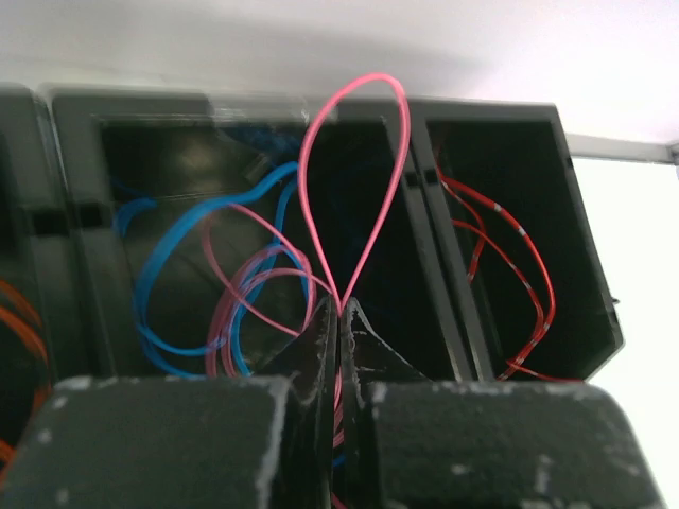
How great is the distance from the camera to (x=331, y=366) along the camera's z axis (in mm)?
88

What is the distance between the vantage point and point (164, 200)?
0.639 ft

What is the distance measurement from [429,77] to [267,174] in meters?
0.141

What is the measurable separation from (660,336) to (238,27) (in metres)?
0.476

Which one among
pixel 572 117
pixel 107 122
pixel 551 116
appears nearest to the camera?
pixel 107 122

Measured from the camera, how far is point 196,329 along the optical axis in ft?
0.649

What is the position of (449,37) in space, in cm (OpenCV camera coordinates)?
(5.9, -12.3, 23.0)

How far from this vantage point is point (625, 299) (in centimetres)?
39.5

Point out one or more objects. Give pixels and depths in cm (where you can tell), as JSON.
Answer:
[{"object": "black tray", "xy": [422, 228], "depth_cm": 16.8}, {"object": "orange cable", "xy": [16, 323]}, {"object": "blue cable", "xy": [149, 286]}, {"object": "red cable", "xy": [520, 276]}, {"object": "pink cable", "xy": [355, 159]}]

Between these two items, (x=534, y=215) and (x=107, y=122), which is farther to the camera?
(x=534, y=215)

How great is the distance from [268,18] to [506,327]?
22.8cm

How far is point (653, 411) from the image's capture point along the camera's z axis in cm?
38.4

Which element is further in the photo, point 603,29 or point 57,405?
point 603,29

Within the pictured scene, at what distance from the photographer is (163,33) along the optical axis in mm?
187

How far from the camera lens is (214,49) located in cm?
20.4

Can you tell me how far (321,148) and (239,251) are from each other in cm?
7.0

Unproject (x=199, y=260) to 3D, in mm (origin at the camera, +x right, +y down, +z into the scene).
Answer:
(-71, 1, 204)

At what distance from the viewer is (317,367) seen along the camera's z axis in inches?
3.35
